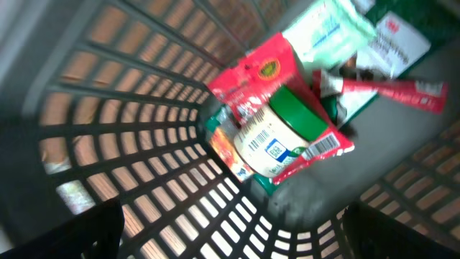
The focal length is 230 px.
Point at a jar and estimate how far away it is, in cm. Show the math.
Location: (272, 139)
Endpoints: (248, 164), (305, 106)
Apparent size = sqrt((305 - 248)^2 + (164 - 106)^2) = 81 px
Physical size: about 8.1 cm
Depth = focal length * physical size / apparent size = 230 * 8.1 / 81 = 23.0 cm
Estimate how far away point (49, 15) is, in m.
0.124
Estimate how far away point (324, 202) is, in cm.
30.8
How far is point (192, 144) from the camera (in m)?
0.329
